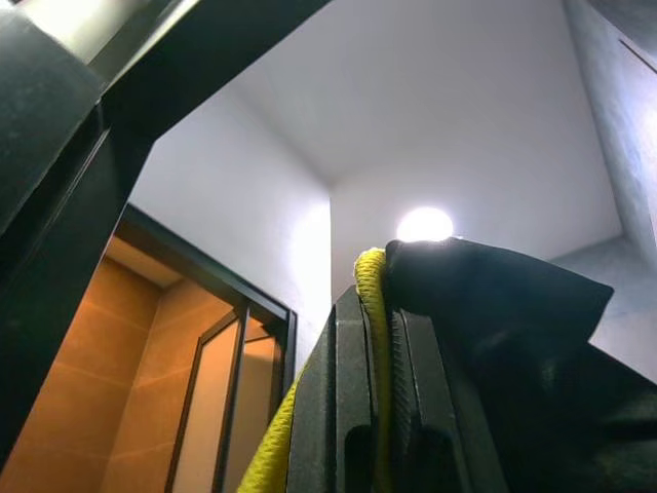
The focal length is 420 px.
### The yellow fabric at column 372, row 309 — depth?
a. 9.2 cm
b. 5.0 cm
a. 9.2 cm

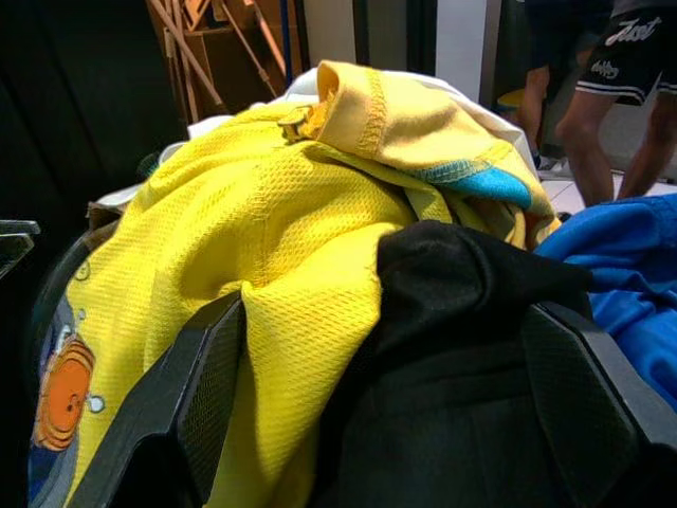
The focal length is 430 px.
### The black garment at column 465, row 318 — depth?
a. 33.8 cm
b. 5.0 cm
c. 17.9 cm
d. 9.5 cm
d. 9.5 cm

